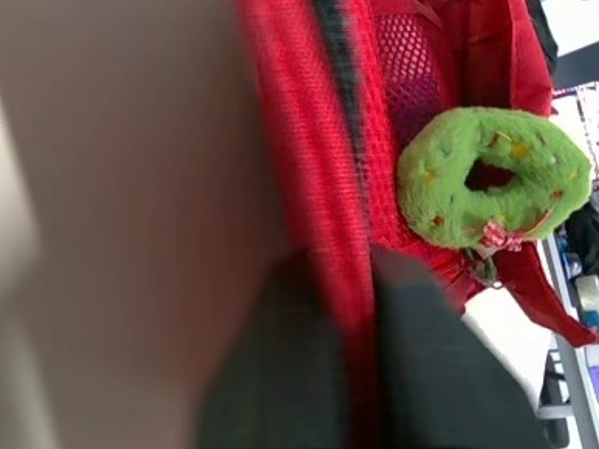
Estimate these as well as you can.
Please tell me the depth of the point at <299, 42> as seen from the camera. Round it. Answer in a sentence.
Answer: Relative to the camera, the point at <299, 42> sits at a depth of 8cm.
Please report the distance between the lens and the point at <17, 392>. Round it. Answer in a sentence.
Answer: The point at <17, 392> has a depth from the camera of 9cm.
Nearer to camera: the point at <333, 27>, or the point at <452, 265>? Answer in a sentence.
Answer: Depth-wise, of the point at <333, 27> and the point at <452, 265>, the nearer is the point at <333, 27>.
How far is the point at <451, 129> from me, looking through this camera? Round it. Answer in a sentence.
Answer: Looking through the camera, the point at <451, 129> is about 21cm away.
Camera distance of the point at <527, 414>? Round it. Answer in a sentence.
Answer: The point at <527, 414> sits 6cm from the camera.
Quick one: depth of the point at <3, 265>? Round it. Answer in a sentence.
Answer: The range from the camera to the point at <3, 265> is 9cm.
